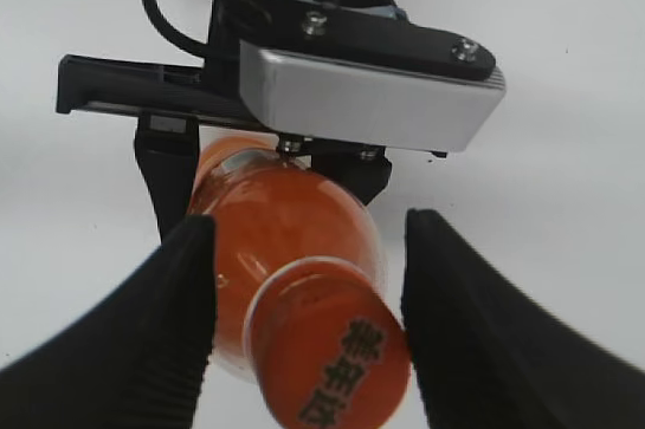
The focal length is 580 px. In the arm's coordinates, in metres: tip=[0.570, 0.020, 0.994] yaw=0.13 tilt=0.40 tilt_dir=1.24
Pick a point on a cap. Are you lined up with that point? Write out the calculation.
Cap: at (344, 375)
Where the gripper would land: (312, 258)
Offset right in the image ≈ 0.003 m
Offset up in the image ≈ -0.018 m
Image right, in the arm's axes = (cos(yaw), sin(yaw)) = (cos(0.13), sin(0.13)) = (0.992, 0.130)
Image up, in the arm's axes = (-sin(yaw), cos(yaw)) = (-0.130, 0.992)
Move = offset right × image right + offset up × image up = 0.003 × (0.992, 0.130) + (-0.018) × (-0.130, 0.992) = (0.005, -0.017) m
New position = tip + move = (0.570, 0.020) + (0.005, -0.017) = (0.575, 0.003) m
Length of the move = √(0.005² + (-0.017)²) = 0.018 m
Lined up (within 0.02 m)? 0.018 < 0.02, so yes
